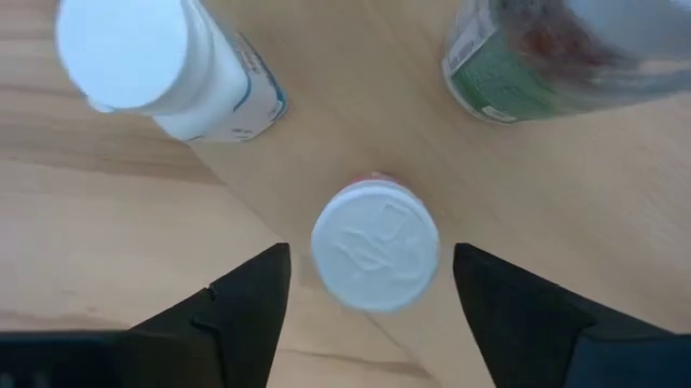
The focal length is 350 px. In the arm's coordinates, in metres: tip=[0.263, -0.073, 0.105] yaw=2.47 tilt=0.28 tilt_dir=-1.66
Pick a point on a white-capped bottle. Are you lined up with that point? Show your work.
White-capped bottle: pixel (375, 245)
Where the gripper would land: (376, 255)
Error right in the image ≈ 0.000 m
Error up in the image ≈ 0.005 m
Image right, in the arm's axes = (cos(yaw), sin(yaw)) = (cos(2.47), sin(2.47)) = (-0.783, 0.622)
Image up, in the arm's axes = (-sin(yaw), cos(yaw)) = (-0.622, -0.783)
Move = error right · image right + error up · image up = 0.000 · (-0.783, 0.622) + 0.005 · (-0.622, -0.783) = (-0.003, -0.004) m
New position = tip + move = (0.263, -0.073) + (-0.003, -0.004) = (0.260, -0.077) m
Distance to move = √((-0.003)² + (-0.004)²) = 0.005 m
Lined up (within 0.02 m)? 0.005 < 0.02, so yes
